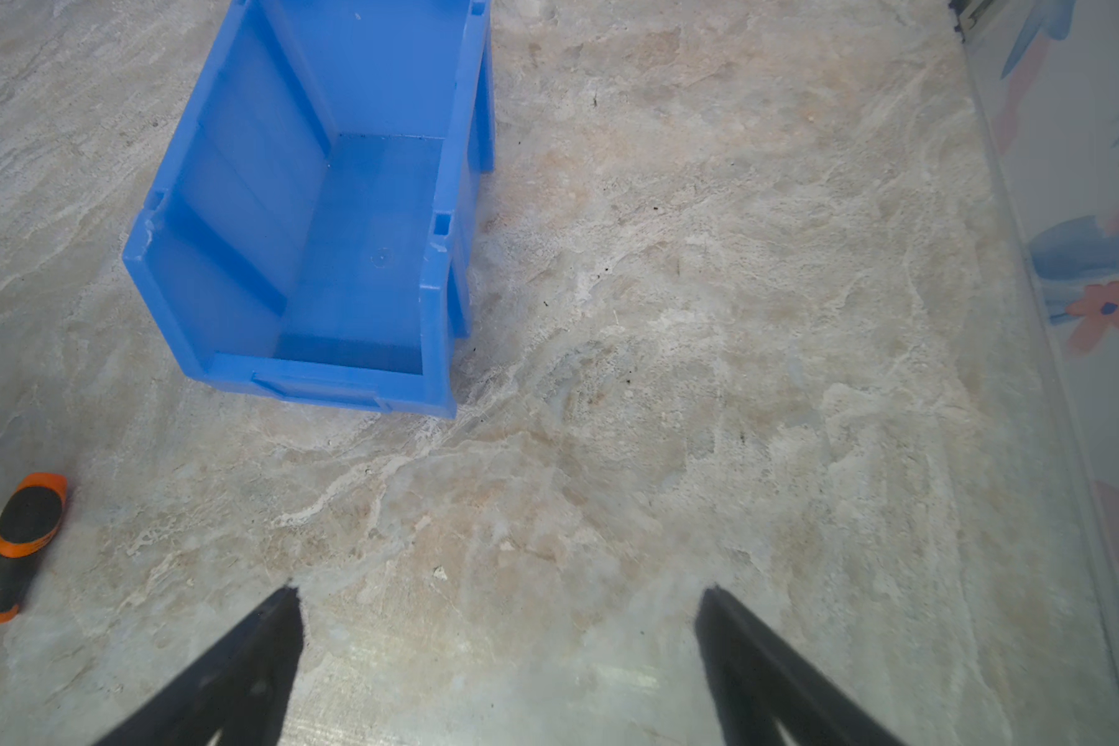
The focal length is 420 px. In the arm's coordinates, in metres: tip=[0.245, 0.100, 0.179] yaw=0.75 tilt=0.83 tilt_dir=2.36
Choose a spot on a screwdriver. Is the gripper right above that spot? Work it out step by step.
Screwdriver: at (32, 514)
Spot straight below the gripper: (510, 564)
Error right in the picture ≈ -0.289 m
Error up in the picture ≈ 0.029 m
Picture right, in the arm's axes = (cos(yaw), sin(yaw)) = (cos(0.75), sin(0.75)) = (0.732, 0.682)
Picture up, in the arm's axes = (-sin(yaw), cos(yaw)) = (-0.682, 0.732)
Move = error right × picture right + error up × picture up = -0.289 × (0.732, 0.682) + 0.029 × (-0.682, 0.732) = (-0.231, -0.176) m
New position = tip + move = (0.245, 0.100) + (-0.231, -0.176) = (0.014, -0.076) m
Distance to move = √((-0.231)² + (-0.176)²) = 0.290 m
Lined up (within 0.02 m)? 0.290 ≥ 0.02, so no
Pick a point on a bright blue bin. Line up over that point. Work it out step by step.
Bright blue bin: at (298, 252)
Spot straight below the gripper: (510, 564)
Error right in the picture ≈ -0.157 m
Error up in the picture ≈ 0.205 m
Picture right, in the arm's axes = (cos(yaw), sin(yaw)) = (cos(0.75), sin(0.75)) = (0.732, 0.682)
Picture up, in the arm's axes = (-sin(yaw), cos(yaw)) = (-0.682, 0.732)
Move = error right × picture right + error up × picture up = -0.157 × (0.732, 0.682) + 0.205 × (-0.682, 0.732) = (-0.255, 0.043) m
New position = tip + move = (0.245, 0.100) + (-0.255, 0.043) = (-0.010, 0.143) m
Distance to move = √((-0.255)² + 0.043²) = 0.259 m
Already lined up (within 0.02 m)? 0.259 ≥ 0.02, so no
